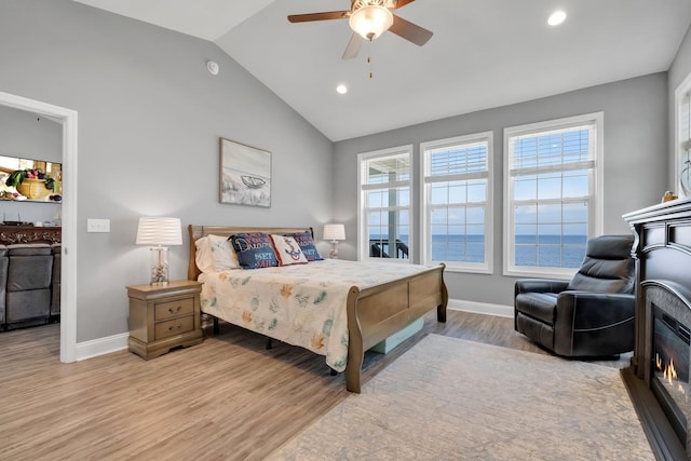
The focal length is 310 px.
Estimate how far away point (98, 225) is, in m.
2.97
